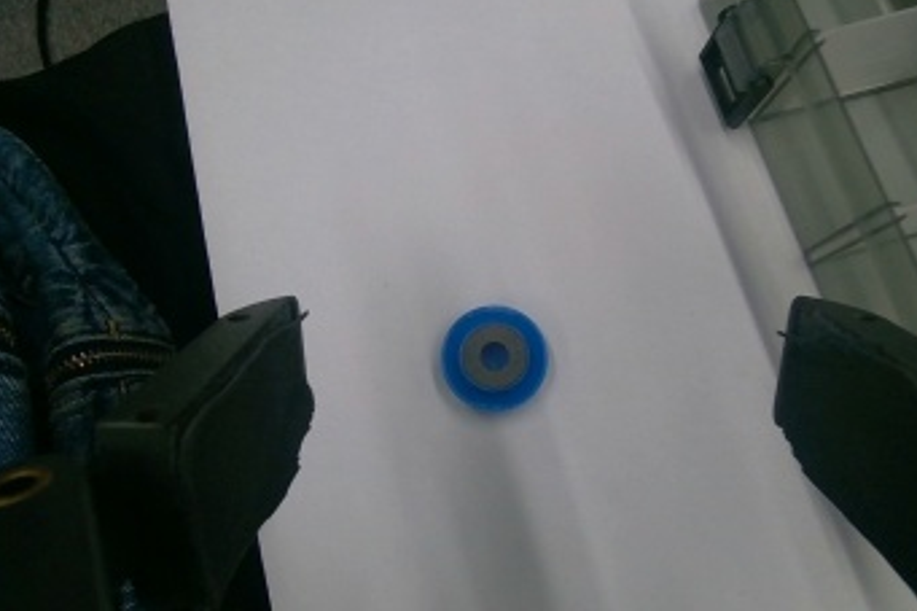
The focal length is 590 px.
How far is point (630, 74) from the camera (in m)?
0.191
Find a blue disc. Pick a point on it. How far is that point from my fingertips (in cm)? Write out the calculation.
Where the fingertips would meet: pixel (534, 321), depth ~ 11.2 cm
Blue disc: pixel (496, 356), depth ~ 16.3 cm
Ahead = object depth - fingertip depth = 16.3 - 11.2 = 5.1 cm
Right of the fingertips ~ -0.7 cm
Down from the fingertips ~ 1.3 cm
Distance = sqrt(ahead**2 + right**2 + down**2) = sqrt(5.1**2 + (-0.7)**2 + 1.3**2) = 5.3 cm
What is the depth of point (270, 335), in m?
0.083
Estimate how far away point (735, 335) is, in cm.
17.1
